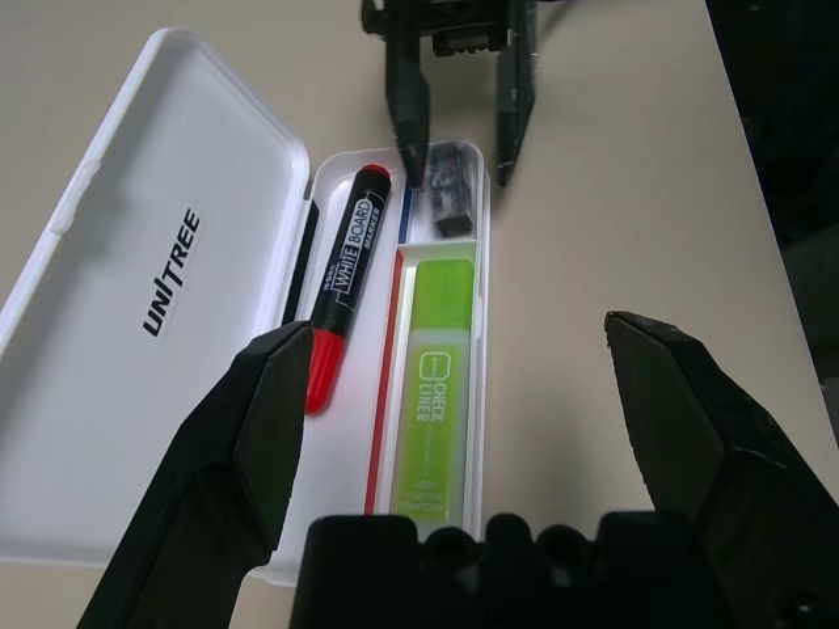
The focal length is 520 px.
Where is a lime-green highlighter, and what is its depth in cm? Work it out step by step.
Position in the image: (429, 472)
Edge pixels: (402, 396), (467, 401)
Size in pixels = √((467 − 402)² + (401 − 396)²) = 65 px
Actual size ≈ 2.4 cm
Depth = focal length × actual size ÷ size in pixels = 520 × 2.4 ÷ 65 = 19.2 cm
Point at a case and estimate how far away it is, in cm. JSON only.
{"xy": [188, 186], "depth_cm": 20.1}
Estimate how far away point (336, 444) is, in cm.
19.8
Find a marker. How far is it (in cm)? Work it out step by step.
Position in the image: (342, 285)
Edge pixels: (322, 283), (360, 294)
Size in pixels = √((360 − 322)² + (294 − 283)²) = 40 px
Actual size ≈ 1.7 cm
Depth = focal length × actual size ÷ size in pixels = 520 × 1.7 ÷ 40 = 22.1 cm
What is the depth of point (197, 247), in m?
0.200
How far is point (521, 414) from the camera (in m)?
0.195
